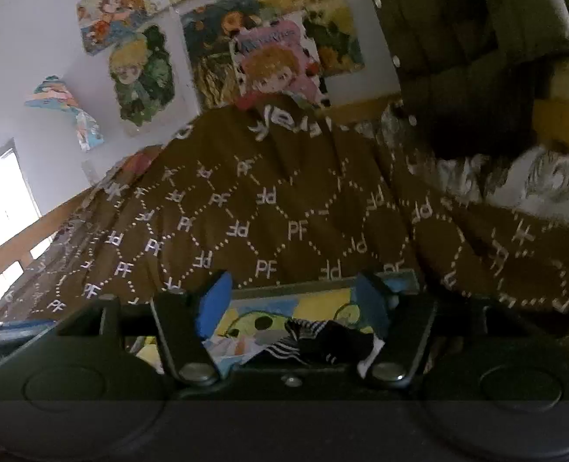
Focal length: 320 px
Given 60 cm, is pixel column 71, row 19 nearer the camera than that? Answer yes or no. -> no
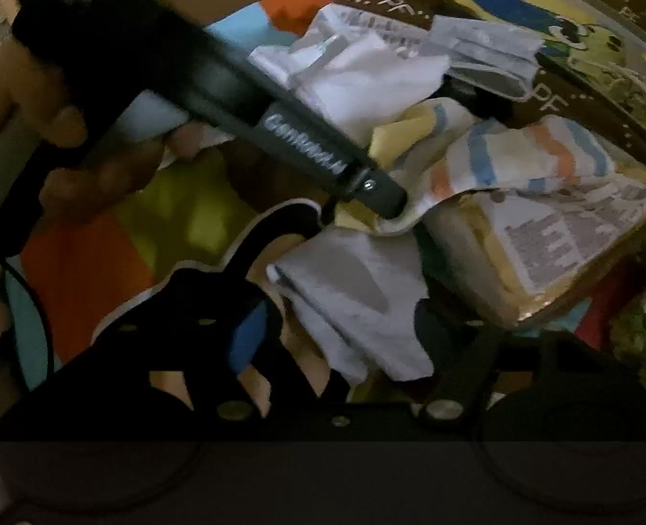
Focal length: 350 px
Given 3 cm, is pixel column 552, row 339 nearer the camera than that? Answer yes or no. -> no
